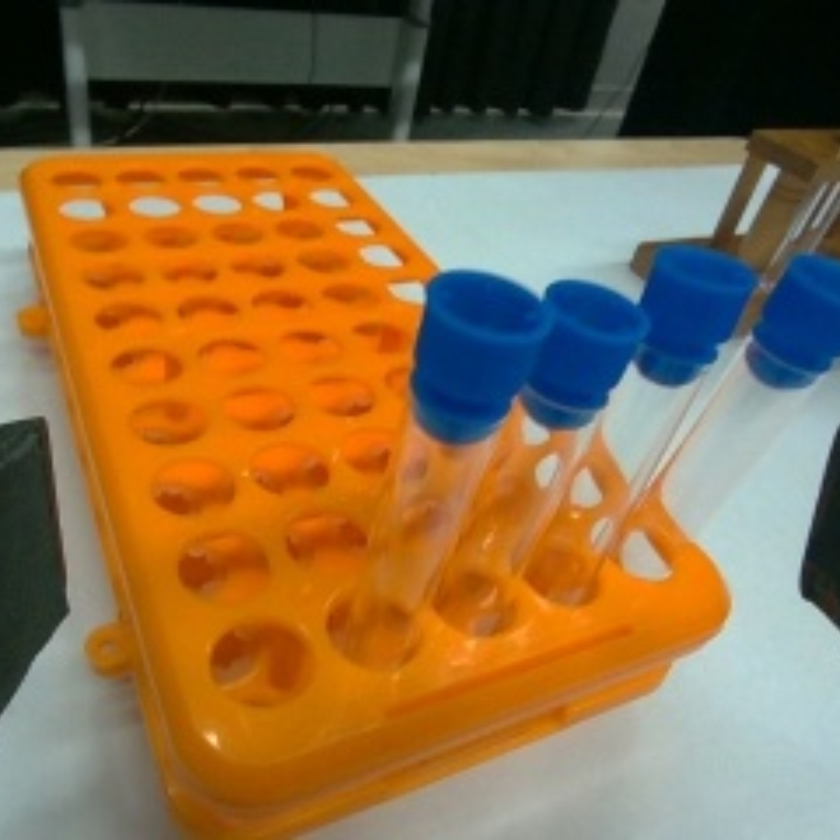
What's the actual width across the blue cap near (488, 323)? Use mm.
Approximately 14 mm

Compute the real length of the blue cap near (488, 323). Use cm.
Approximately 2.2 cm

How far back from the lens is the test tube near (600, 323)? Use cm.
Approximately 11.5 cm

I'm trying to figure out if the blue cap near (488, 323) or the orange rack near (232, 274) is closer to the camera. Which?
The blue cap

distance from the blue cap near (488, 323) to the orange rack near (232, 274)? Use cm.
Approximately 15.3 cm

